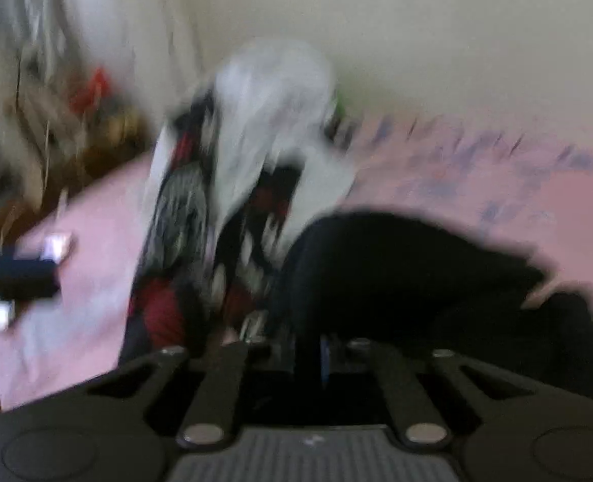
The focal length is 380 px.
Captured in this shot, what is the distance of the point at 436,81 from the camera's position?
408 millimetres

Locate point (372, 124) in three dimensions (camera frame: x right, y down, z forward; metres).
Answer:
(0.097, -0.150, 0.470)

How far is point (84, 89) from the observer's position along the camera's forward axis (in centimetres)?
78.5

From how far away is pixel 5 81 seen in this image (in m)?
0.640

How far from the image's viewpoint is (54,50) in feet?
2.725

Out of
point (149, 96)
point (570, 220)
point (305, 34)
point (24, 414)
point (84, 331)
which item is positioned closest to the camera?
point (24, 414)

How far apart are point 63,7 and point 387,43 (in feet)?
3.032

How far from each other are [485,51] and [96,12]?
77.5cm

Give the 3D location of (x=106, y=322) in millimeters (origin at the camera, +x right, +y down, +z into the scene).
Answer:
(-160, 68, 287)

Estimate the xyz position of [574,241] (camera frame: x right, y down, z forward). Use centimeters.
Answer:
(18.9, 0.1, 21.0)

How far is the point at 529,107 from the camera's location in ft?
1.121

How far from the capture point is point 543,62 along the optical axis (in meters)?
0.300

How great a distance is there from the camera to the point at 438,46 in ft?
1.237

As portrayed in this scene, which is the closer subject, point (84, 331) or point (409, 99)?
point (84, 331)

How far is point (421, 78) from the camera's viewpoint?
0.421 m

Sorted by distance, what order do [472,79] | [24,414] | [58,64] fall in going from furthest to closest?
1. [58,64]
2. [472,79]
3. [24,414]

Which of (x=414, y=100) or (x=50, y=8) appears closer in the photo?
(x=414, y=100)

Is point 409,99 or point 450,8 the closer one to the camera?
point 450,8

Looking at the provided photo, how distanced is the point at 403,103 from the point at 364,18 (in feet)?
0.406

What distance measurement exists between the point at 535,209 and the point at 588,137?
16.0 cm

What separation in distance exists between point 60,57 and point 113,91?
13.27 inches

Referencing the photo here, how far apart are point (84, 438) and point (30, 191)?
879 mm

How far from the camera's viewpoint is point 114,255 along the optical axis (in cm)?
37.7
